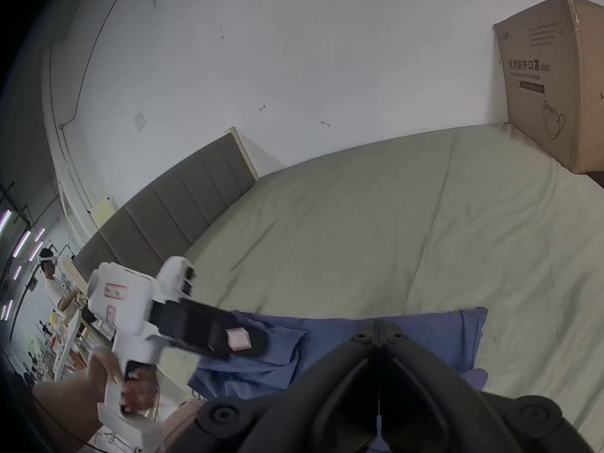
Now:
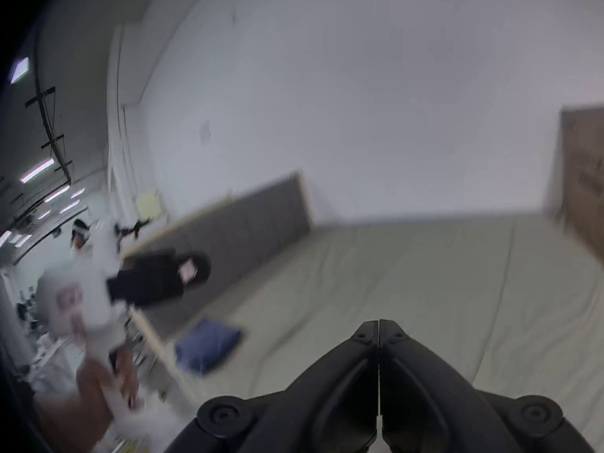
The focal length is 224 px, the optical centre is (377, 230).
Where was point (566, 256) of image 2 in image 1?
[514, 153]
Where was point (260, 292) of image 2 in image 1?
[206, 252]
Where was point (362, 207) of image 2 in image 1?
[300, 148]
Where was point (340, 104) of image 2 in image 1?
[261, 51]
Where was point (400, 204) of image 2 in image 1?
[336, 136]
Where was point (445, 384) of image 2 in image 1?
on the gripper
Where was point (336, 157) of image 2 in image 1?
[265, 105]
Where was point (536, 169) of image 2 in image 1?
[473, 79]
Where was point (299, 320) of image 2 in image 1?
[238, 263]
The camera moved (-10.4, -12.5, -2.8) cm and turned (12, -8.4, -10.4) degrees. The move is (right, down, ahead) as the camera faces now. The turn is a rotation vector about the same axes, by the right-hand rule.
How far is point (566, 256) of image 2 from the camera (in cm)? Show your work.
In image 1: (514, 153)
Lens distortion: too large to triangulate
Estimated depth ≈ 60.7 cm
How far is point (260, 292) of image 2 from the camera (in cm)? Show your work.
In image 1: (206, 252)
Lens distortion: too large to triangulate
Estimated depth ≈ 82.7 cm
